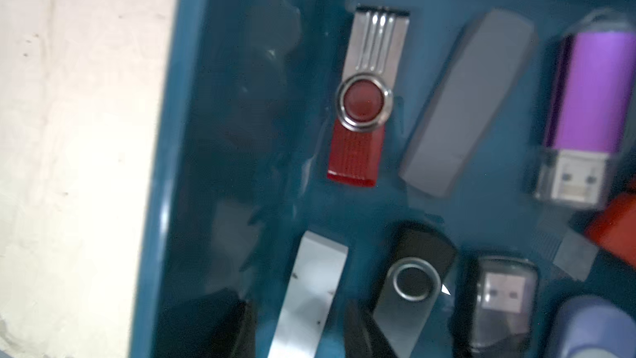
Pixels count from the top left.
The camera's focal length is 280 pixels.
From the jaws, how far left or right is the flat silver usb flash drive at (309, 305)? Give it in cm.
Right by 0.3 cm
